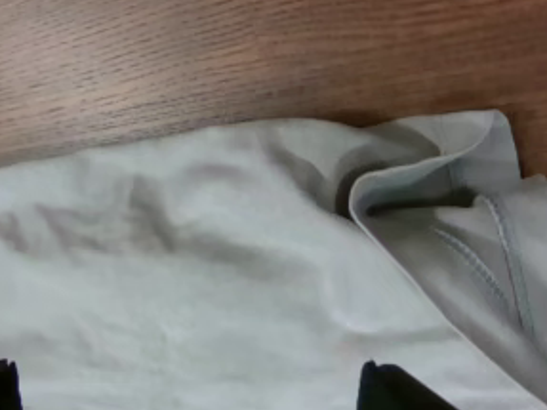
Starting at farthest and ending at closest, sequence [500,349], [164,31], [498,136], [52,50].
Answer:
[52,50], [164,31], [498,136], [500,349]

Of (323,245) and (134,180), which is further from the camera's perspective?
(134,180)

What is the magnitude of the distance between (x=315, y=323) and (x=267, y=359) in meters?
0.029

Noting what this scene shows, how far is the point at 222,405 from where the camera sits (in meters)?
0.268

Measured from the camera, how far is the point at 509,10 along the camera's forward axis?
0.211 metres

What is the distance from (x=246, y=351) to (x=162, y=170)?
83 mm

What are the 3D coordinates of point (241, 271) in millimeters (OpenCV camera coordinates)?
(-13, 25, 240)

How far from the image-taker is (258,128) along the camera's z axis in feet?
0.760

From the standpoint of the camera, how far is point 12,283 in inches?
11.69

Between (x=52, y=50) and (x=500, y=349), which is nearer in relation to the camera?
(x=500, y=349)

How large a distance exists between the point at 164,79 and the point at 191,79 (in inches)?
0.51

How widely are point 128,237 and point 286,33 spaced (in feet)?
0.363

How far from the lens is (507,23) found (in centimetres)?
21.2

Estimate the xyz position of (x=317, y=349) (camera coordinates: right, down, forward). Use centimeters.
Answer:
(1.5, 5.3, 23.5)

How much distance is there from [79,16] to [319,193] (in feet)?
0.469

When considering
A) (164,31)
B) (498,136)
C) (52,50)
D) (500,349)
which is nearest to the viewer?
(500,349)

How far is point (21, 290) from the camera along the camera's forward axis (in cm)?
29.5

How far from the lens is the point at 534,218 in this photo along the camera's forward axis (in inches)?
8.01

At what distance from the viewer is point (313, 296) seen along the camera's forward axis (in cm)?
22.6

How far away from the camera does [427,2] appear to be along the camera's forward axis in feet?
0.717

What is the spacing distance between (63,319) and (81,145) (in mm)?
83

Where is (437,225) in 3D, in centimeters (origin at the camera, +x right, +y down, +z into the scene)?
(5.0, 0.6, 20.3)
